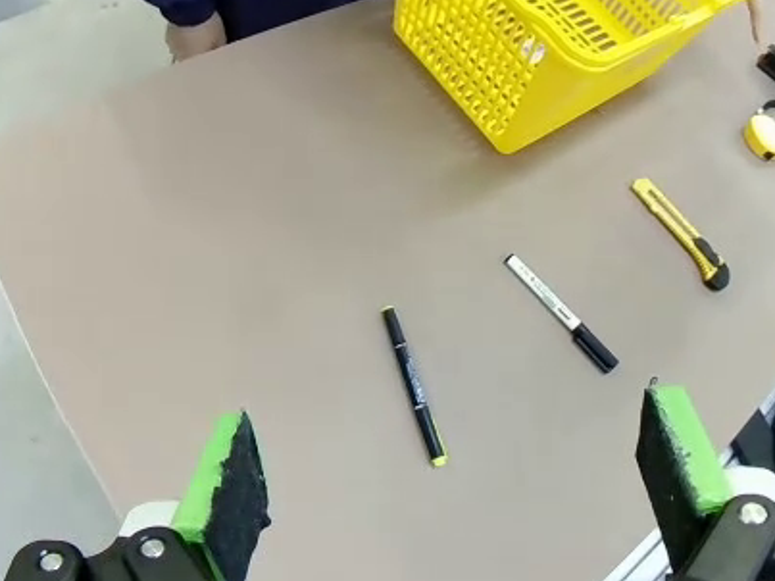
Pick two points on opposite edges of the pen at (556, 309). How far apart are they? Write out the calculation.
Actual span ≈ 13.7 cm
Opposite edges: (508, 256), (611, 368)
Span in the image = √((611 − 508)² + (368 − 256)²) = 152 px
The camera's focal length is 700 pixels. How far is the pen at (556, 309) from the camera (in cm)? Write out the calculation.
Depth = focal length × actual span / span in the image = 700 × 13.7 / 152 = 63.1 cm
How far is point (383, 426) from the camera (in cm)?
51.7
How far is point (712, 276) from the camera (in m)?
0.66
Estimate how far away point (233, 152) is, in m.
0.60
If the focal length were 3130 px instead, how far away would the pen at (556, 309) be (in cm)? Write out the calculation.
Depth = focal length × actual span / span in the image = 3130 × 13.7 / 152 = 282.1 cm
